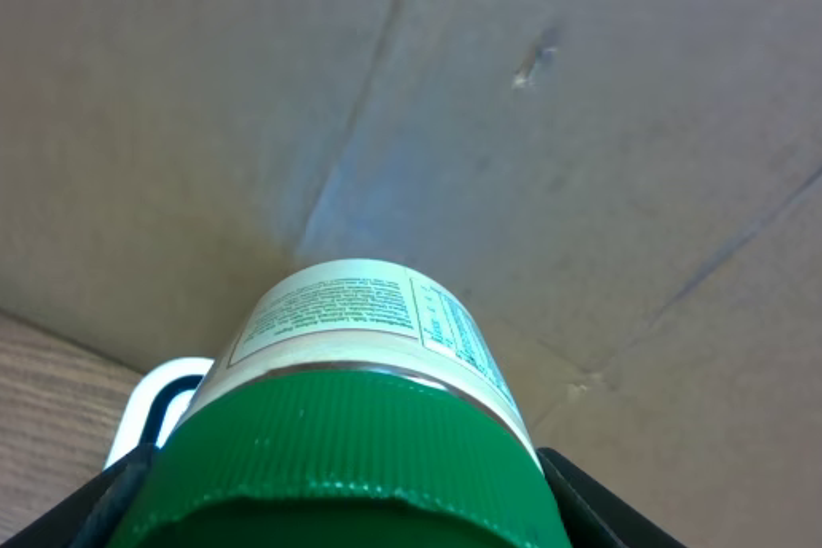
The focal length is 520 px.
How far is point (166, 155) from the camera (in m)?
0.209
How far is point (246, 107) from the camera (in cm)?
19.0
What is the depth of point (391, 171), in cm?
19.4
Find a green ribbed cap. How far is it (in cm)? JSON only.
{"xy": [336, 470], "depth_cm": 6.0}
